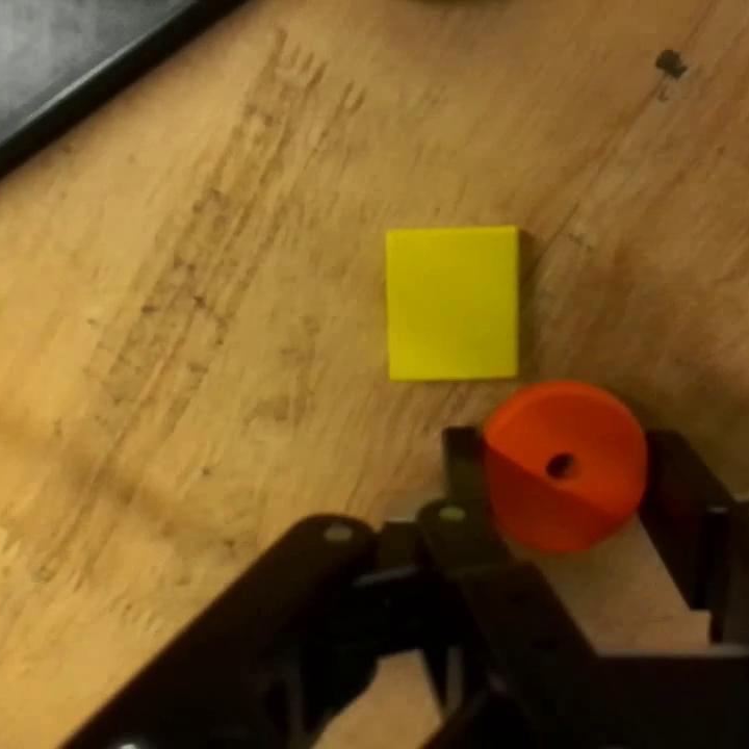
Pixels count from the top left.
How wide does the yellow block @ (454, 303) measure? Answer: 2.8 centimetres
